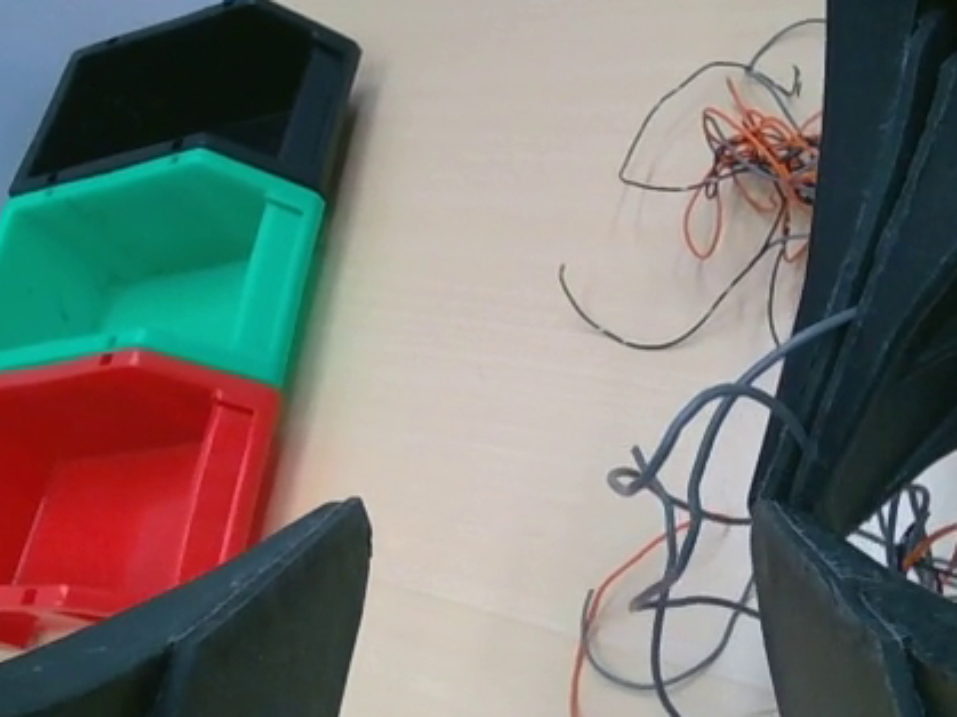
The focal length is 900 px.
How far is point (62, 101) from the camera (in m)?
0.54
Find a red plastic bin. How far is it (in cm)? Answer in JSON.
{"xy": [62, 492], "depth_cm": 49.1}
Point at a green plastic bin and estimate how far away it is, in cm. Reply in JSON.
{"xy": [179, 256], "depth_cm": 52.9}
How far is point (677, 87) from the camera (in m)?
0.48
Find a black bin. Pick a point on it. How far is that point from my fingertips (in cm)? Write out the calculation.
Where the fingertips would meet: at (558, 516), depth ~ 14.9 cm
Black bin: at (245, 76), depth ~ 55.8 cm
Forward = object depth - fingertip depth = 55.8 - 14.9 = 40.9 cm
Right of the fingertips ~ -21.3 cm
Down from the fingertips ~ -23.2 cm
Total distance = sqrt(forward**2 + right**2 + down**2) = sqrt(40.9**2 + (-21.3)**2 + (-23.2)**2) = 51.6 cm
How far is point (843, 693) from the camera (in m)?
0.10
